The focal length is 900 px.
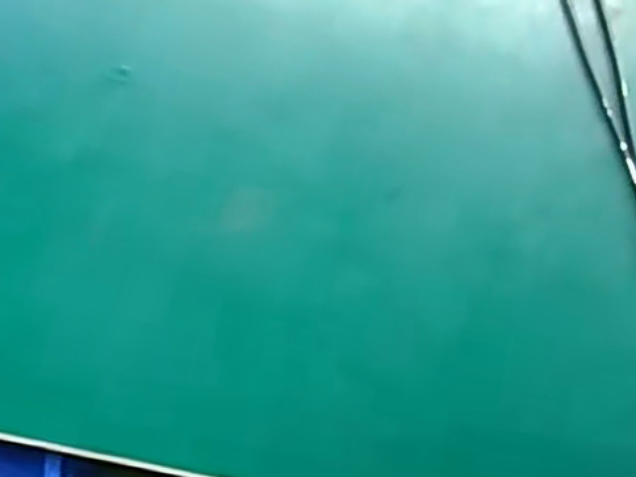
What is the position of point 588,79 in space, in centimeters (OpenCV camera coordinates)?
(7.6, -4.5, 24.6)

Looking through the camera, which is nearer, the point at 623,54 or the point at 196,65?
the point at 623,54

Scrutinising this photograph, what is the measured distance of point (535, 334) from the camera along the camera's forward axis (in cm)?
25.6

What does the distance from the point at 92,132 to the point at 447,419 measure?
0.131m

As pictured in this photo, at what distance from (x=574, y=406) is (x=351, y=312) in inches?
2.74

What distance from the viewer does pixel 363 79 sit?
10.19 inches

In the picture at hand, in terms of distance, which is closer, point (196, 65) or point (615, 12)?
point (615, 12)

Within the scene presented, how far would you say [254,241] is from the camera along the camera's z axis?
26.7 centimetres

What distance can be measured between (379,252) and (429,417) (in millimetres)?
49

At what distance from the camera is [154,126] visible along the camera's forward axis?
27.1 cm

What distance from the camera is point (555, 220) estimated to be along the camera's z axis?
0.252 meters

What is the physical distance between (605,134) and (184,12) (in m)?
0.126

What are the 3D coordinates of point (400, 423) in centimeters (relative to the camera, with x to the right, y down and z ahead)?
(2.4, 5.3, 26.3)

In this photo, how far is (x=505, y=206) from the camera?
0.254 m

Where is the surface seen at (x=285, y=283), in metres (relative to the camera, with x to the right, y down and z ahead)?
(-0.009, 0.013, 0.266)

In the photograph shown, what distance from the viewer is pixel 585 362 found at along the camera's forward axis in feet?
0.830

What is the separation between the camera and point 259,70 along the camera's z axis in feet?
0.872

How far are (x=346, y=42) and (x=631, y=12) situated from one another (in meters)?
0.082

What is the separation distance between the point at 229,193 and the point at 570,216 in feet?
0.323

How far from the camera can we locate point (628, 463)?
25.0cm
